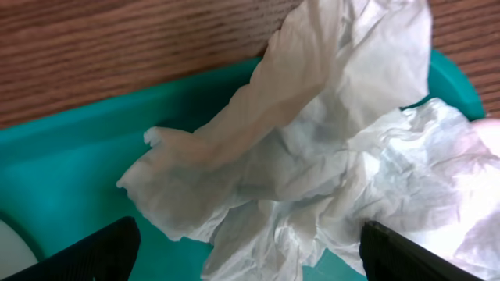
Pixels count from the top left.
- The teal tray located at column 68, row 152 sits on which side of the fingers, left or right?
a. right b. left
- b. left
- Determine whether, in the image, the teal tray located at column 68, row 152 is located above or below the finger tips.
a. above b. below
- a. above
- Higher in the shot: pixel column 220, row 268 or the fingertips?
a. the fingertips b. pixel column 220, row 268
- a. the fingertips
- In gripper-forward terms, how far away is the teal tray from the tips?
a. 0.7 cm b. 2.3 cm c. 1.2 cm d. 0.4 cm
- b. 2.3 cm
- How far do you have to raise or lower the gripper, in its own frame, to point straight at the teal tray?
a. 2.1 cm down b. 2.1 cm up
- b. 2.1 cm up
